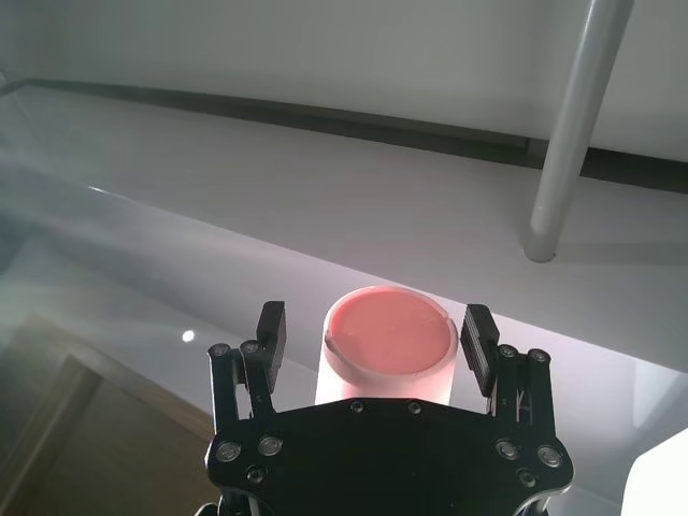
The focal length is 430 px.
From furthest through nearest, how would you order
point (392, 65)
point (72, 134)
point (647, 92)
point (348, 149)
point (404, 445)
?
point (72, 134)
point (348, 149)
point (392, 65)
point (647, 92)
point (404, 445)

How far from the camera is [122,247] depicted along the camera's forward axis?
4.068ft

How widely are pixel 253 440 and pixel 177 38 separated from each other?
118.5 centimetres

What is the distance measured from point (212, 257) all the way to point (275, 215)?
8.78 inches

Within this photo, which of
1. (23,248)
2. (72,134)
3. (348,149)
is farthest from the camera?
(23,248)

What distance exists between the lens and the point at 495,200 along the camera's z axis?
80.2 cm

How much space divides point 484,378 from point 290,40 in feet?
3.01

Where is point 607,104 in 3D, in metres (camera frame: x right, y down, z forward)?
(0.428, -0.258, 0.686)

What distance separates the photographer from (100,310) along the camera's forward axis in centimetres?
151.7

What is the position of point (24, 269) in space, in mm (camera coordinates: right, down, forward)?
(-1323, 27, 1722)

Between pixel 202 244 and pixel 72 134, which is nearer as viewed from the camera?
pixel 202 244

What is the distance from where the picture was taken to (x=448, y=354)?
0.16m

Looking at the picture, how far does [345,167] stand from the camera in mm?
948

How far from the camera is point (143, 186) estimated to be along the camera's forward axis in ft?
3.31

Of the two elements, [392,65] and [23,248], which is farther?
[23,248]

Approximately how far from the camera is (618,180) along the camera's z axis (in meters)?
0.79

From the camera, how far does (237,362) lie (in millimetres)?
145

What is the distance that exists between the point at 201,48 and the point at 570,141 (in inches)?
35.22

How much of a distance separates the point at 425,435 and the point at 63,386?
1.66 m

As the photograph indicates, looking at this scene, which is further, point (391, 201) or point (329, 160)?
point (329, 160)

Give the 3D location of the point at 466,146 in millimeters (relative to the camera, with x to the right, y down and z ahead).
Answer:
(266, -259, 943)

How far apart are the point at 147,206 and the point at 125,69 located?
56.5 cm

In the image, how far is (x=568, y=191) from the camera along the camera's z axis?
59.5 cm
